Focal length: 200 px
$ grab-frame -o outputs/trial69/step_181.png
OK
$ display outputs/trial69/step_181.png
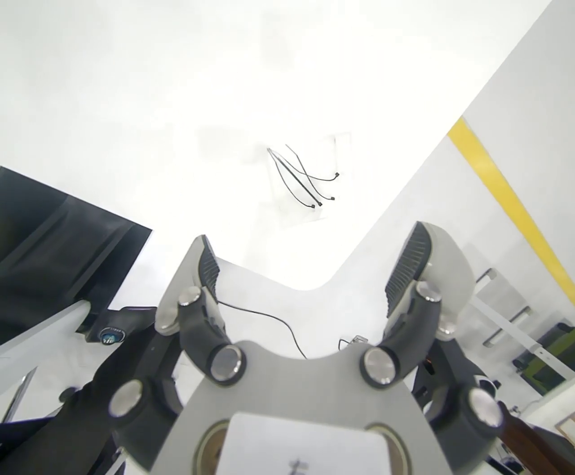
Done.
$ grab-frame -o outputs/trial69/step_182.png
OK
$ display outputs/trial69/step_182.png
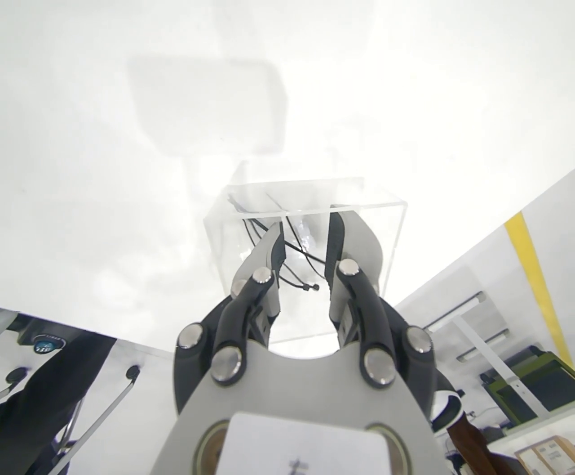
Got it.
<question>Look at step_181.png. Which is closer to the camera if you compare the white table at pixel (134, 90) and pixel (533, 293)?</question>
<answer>The white table at pixel (134, 90)</answer>
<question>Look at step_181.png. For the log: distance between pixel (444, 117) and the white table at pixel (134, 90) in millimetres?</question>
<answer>358mm</answer>
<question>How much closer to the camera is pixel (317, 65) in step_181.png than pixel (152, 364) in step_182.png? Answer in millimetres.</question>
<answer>952mm</answer>
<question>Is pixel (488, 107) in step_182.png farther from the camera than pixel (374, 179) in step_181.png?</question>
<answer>No</answer>
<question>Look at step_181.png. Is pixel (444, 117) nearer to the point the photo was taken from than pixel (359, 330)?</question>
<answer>Yes</answer>
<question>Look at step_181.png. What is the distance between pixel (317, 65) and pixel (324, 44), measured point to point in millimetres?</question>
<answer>20mm</answer>
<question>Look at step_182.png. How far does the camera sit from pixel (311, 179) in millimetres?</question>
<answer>125mm</answer>
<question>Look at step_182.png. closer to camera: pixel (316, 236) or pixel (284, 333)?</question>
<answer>Pixel (316, 236)</answer>
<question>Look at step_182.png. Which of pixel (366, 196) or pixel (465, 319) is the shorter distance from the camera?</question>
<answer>Pixel (366, 196)</answer>
